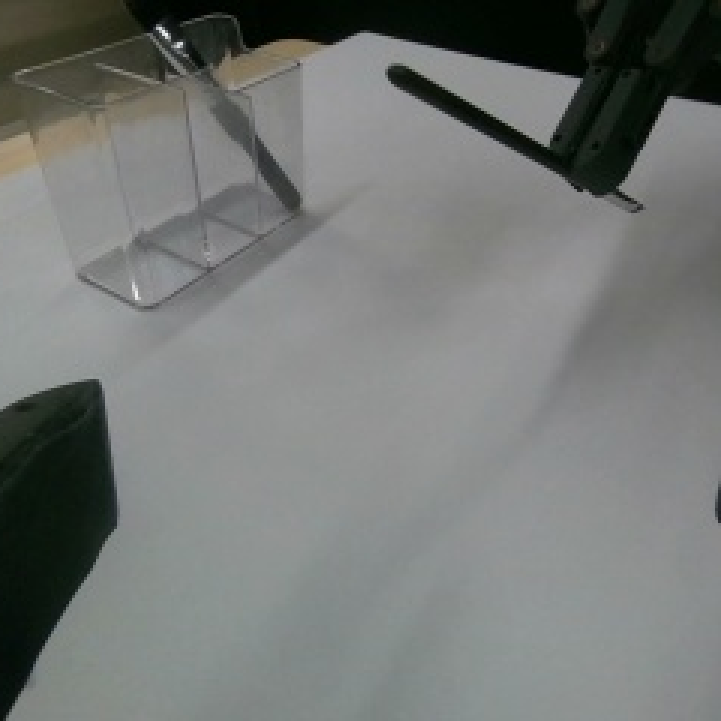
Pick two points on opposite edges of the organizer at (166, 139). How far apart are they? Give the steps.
Real size ≈ 13.2 cm
Edge pixels: (53, 199), (303, 122)
Size in pixels = √((303 − 53)² + (199 − 122)²) = 262 px
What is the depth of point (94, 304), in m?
0.317
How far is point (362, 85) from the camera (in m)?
0.547
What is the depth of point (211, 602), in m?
0.204
